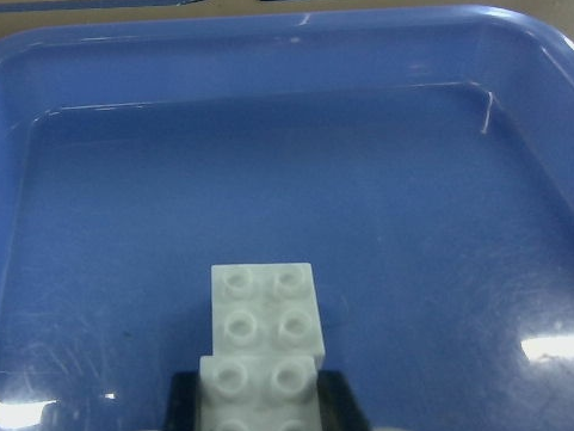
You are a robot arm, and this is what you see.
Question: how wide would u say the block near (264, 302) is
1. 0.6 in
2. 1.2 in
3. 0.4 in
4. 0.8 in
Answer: 2

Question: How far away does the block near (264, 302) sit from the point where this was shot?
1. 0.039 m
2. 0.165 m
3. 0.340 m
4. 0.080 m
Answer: 2

